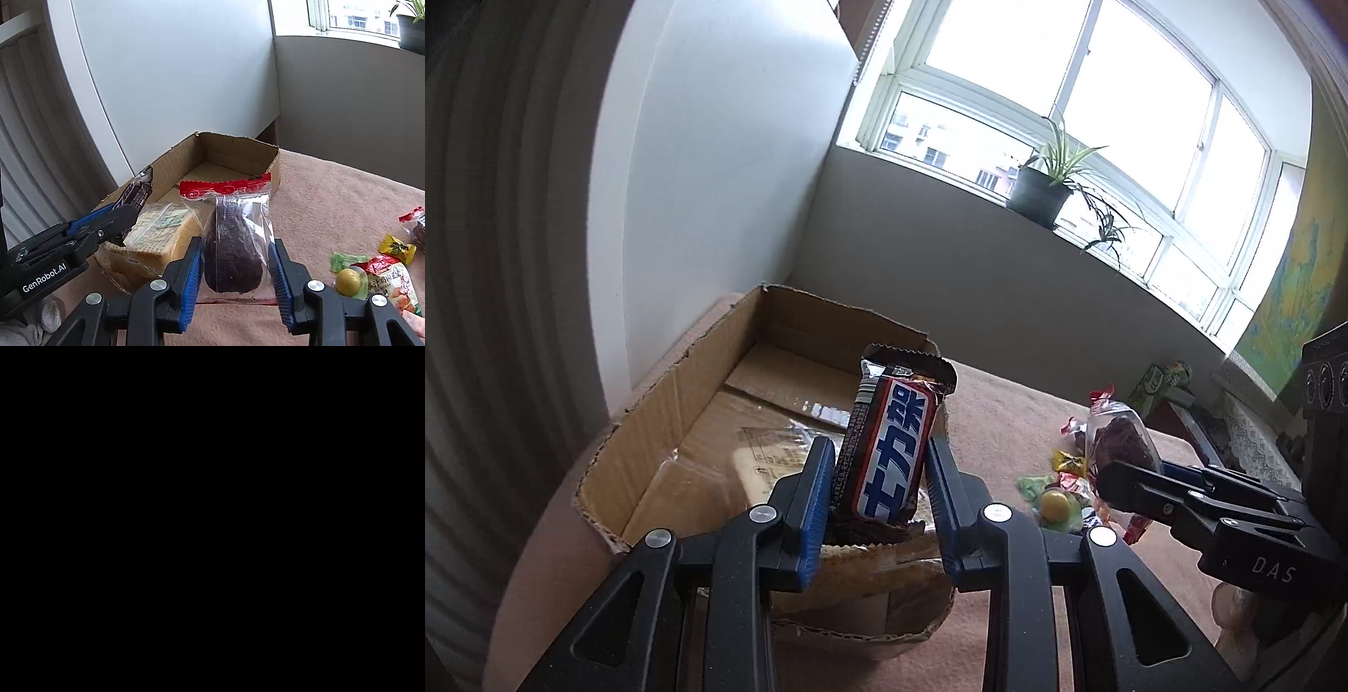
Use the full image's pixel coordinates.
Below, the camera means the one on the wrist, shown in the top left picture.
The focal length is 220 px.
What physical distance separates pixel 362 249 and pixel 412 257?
2.81 inches

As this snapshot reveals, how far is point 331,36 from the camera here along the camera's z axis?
1.712 ft

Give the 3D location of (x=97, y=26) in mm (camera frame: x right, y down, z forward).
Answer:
(-184, -229, 248)

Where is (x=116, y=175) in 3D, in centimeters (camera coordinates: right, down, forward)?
(-16.5, 0.3, 35.0)

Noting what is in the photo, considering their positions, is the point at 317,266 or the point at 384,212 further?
the point at 384,212

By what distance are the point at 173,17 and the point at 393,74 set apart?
63.2cm

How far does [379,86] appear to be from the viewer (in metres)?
0.502

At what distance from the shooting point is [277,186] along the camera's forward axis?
0.311 meters

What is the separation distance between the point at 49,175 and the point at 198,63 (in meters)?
0.396

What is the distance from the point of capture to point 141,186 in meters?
0.175

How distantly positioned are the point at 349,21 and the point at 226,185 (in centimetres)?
150.5

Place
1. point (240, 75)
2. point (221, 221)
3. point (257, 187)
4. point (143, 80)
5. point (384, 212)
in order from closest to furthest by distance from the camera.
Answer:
point (221, 221)
point (257, 187)
point (384, 212)
point (143, 80)
point (240, 75)

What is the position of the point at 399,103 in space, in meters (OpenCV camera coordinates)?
(0.583, -0.236, 0.478)

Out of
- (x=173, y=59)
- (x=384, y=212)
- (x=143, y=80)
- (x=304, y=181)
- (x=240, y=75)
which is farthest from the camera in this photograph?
(x=240, y=75)

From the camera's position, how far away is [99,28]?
253mm

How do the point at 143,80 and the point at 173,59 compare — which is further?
the point at 173,59

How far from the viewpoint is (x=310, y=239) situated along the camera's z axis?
0.776 feet

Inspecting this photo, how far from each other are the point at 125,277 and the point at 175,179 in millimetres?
209

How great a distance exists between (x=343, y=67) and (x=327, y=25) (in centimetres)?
80.4

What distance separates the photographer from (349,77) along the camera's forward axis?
1.830ft

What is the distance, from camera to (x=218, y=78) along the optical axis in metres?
0.503

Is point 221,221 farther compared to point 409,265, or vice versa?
point 409,265

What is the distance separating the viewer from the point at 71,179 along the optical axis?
40.3cm
